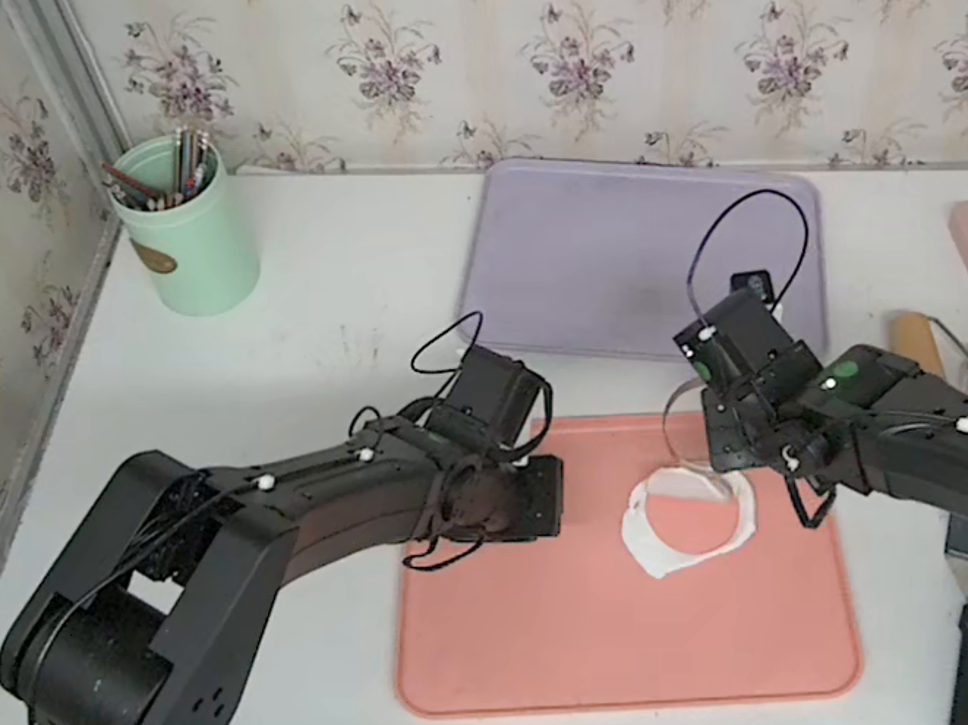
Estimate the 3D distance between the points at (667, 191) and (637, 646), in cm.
53.1
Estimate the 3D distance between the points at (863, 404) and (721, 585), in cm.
36.1
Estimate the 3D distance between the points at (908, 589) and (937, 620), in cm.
3.3
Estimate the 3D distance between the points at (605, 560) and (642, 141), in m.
0.514
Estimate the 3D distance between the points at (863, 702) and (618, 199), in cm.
58.5
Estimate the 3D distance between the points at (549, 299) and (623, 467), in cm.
21.4
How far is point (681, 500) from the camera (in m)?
0.917
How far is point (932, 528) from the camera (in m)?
0.950
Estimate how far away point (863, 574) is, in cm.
91.7
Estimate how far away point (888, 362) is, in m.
0.643
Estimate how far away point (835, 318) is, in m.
1.101
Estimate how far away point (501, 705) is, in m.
0.843
